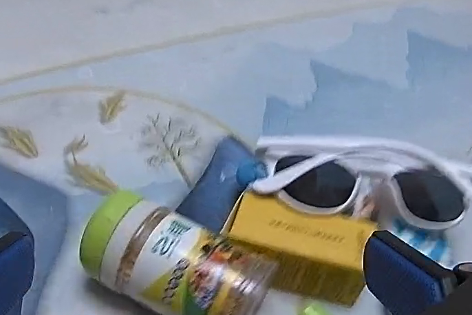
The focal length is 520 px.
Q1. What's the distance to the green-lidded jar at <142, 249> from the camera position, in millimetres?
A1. approximately 212 millimetres

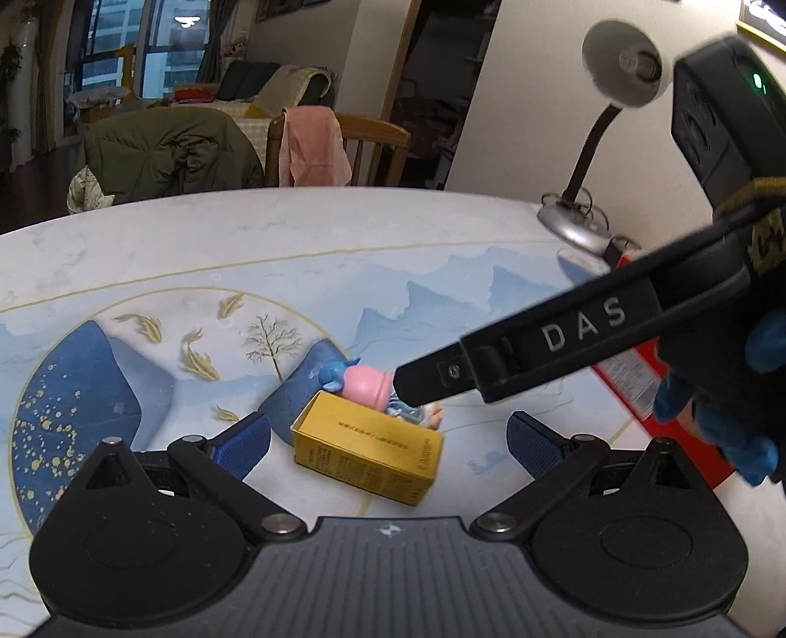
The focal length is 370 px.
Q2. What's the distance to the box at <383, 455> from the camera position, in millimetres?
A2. approximately 171 millimetres

